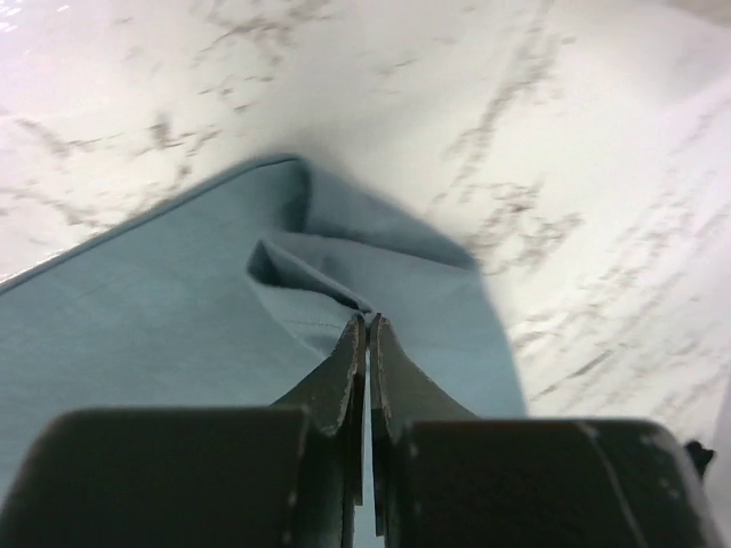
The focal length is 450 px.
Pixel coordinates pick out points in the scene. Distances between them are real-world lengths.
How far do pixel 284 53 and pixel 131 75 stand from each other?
5.8 centimetres

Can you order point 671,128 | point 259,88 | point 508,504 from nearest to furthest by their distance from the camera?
point 508,504, point 259,88, point 671,128

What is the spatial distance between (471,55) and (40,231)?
20.0 cm

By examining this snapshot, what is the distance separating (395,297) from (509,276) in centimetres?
8.5

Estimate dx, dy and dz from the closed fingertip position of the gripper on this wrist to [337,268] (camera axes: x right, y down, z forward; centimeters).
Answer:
(-1.6, -2.2, 7.7)

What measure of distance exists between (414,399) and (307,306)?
0.429 feet

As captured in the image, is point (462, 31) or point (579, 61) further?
point (579, 61)

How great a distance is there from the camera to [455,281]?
0.878 feet

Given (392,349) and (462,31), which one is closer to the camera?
(392,349)

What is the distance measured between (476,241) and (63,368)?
221mm

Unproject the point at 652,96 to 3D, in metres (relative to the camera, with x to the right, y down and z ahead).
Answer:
(0.170, -0.109, 0.268)

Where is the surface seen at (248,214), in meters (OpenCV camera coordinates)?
(-0.055, -0.028, 0.201)

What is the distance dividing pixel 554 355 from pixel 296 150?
26.4cm

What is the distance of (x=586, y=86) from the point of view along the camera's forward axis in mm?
245

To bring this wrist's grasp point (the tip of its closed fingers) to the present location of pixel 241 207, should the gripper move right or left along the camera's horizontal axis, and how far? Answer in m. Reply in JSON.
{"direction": "left", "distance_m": 0.056}

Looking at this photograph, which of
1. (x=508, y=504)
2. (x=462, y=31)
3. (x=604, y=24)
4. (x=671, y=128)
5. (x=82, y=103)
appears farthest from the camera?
(x=671, y=128)

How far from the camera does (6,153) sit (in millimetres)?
158

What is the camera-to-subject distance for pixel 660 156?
0.296m

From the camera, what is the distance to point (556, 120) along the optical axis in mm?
247

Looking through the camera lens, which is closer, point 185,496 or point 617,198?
point 185,496

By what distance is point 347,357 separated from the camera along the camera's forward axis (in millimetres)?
108

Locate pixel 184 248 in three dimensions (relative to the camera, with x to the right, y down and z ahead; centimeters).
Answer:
(-8.2, -1.2, 19.6)

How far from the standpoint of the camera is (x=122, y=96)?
164 mm

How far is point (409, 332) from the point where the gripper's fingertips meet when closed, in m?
0.129

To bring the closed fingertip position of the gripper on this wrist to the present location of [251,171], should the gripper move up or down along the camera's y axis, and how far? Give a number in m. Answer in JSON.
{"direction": "up", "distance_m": 0.063}

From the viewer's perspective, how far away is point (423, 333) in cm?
28.1

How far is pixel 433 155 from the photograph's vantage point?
22.7cm
